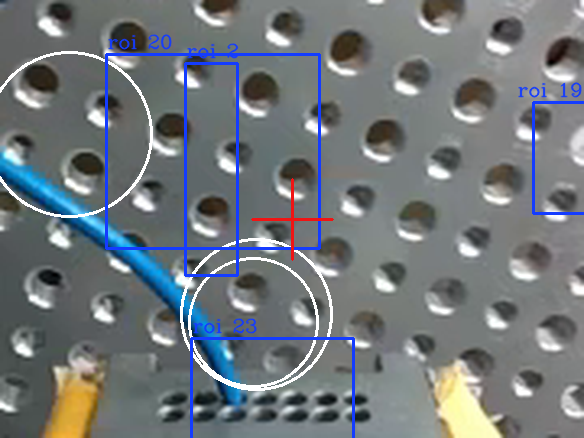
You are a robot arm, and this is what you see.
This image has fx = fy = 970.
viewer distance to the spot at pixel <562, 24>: 204 mm
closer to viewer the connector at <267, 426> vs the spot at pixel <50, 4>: the connector at <267, 426>
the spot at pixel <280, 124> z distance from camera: 205 mm
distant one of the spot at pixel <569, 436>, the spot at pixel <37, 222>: the spot at pixel <569, 436>
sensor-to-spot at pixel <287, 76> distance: 201 mm
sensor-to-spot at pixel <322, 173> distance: 210 mm
